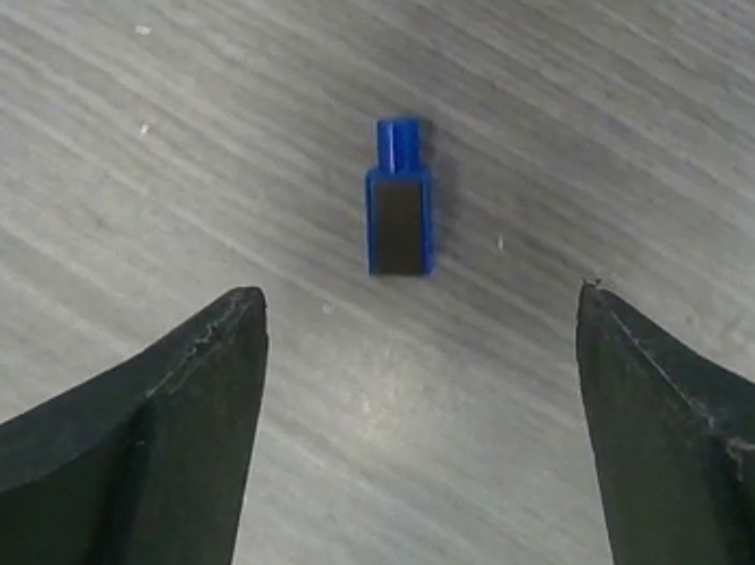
gripper aperture needed for the dark blue pen cap at column 400, row 223? (Unit: centimetres)
Answer: 1.4
What is the longest measurement of the dark blue pen cap at column 400, row 223? (Unit: centimetres)
Answer: 3.4
distance camera the dark blue pen cap at column 400, row 223
(Unit: centimetres)
Answer: 18.0
